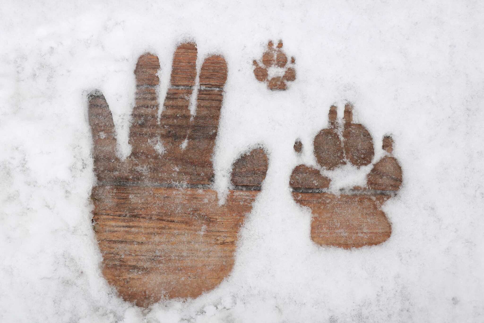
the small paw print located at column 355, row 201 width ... 7.9 centimeters
